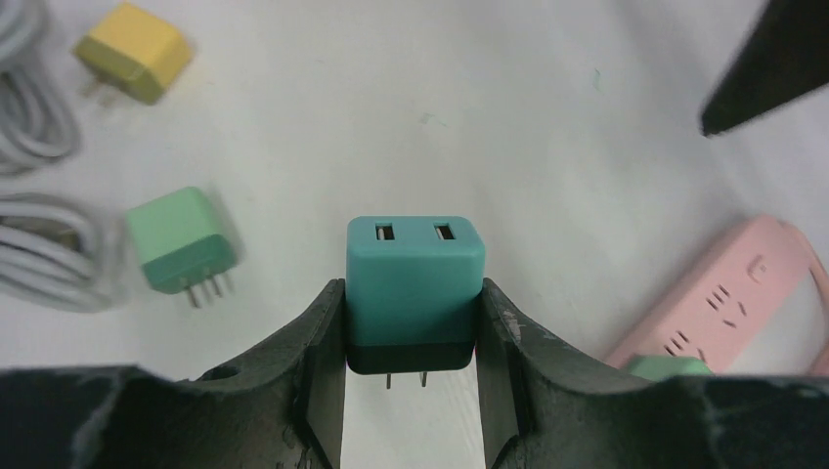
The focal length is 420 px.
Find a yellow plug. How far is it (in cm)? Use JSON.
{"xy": [133, 51], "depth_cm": 23.8}
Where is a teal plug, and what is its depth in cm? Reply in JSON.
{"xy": [415, 256], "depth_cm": 11.6}
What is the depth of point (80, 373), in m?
0.04
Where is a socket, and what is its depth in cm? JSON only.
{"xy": [712, 313], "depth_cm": 24.7}
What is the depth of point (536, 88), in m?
0.30
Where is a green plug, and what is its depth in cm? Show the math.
Position in the image: (180, 239)
Endpoints: (159, 197), (198, 284)
Size in pixels = √((198 - 159)² + (284 - 197)²) = 95 px
Actual size ≈ 4.9 cm
Distance = focal length × actual size / size in pixels = 420 × 4.9 / 95 = 21.7 cm
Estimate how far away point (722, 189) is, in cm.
30.6
